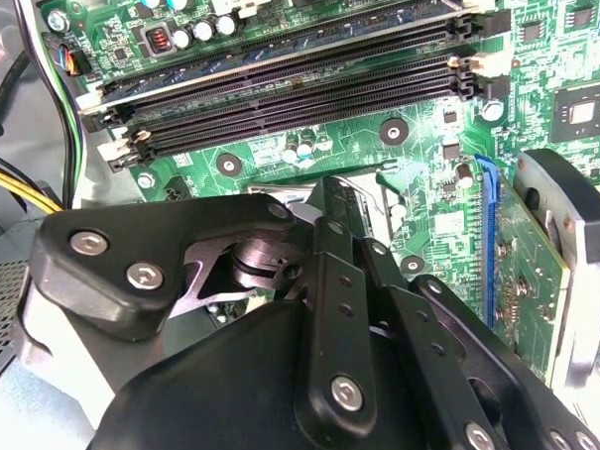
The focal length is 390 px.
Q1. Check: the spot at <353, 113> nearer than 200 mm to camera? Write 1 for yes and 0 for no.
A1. 1

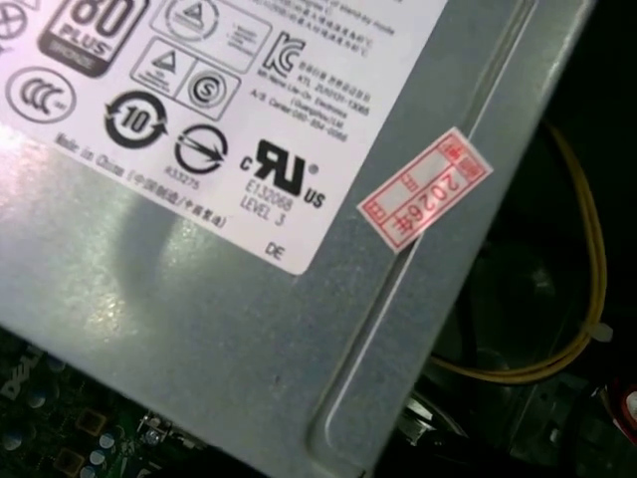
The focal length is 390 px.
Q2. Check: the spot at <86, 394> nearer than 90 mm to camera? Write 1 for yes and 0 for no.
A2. 0

